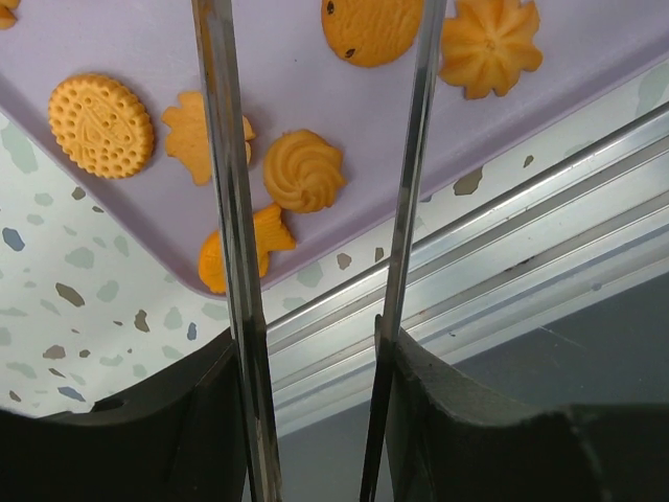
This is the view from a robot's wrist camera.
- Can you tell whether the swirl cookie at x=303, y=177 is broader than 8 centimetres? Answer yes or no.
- No
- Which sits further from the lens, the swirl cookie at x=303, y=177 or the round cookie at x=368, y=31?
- The swirl cookie
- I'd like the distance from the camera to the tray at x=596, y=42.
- 16.9 centimetres
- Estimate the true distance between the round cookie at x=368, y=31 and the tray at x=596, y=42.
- 9.6 centimetres
